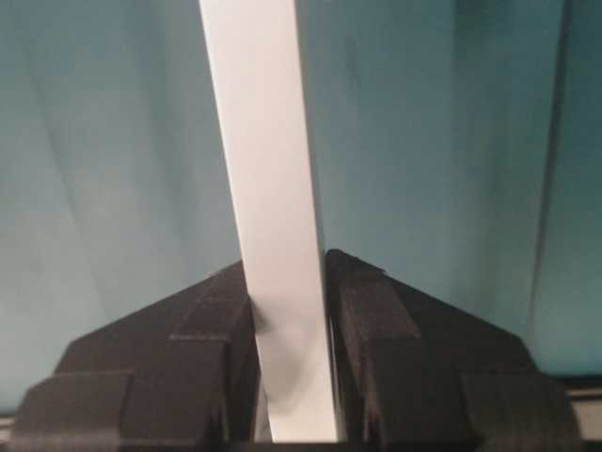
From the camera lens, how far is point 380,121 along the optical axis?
397 mm

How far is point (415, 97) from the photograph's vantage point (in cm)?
39.0

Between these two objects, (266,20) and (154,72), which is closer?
(266,20)

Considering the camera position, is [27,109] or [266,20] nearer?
[266,20]

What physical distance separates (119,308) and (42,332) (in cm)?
7.2

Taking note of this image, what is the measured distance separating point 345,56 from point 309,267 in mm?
293

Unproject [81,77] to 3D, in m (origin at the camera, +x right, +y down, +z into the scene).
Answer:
(-0.140, -0.102, 0.395)

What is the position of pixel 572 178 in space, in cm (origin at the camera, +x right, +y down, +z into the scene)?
(18.2, -3.8, 40.2)

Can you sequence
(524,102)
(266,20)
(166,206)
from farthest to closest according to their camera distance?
(166,206), (524,102), (266,20)

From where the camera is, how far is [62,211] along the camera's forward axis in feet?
1.446

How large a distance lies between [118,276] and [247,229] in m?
0.376

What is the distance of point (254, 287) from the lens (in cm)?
11.7

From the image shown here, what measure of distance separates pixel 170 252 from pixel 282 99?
1.195ft

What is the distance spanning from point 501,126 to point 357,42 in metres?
0.106

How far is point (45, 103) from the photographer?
1.325ft

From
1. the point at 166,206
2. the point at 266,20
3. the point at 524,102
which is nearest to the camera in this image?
the point at 266,20

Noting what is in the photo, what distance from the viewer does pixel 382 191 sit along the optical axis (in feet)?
1.369

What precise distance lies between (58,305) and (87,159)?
131 millimetres

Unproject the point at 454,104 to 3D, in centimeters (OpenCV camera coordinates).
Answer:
(10.1, -8.3, 38.9)

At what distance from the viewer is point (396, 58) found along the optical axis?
0.381m

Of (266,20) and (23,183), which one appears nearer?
(266,20)

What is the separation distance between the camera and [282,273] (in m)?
0.116

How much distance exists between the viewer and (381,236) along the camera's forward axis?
43.3 centimetres
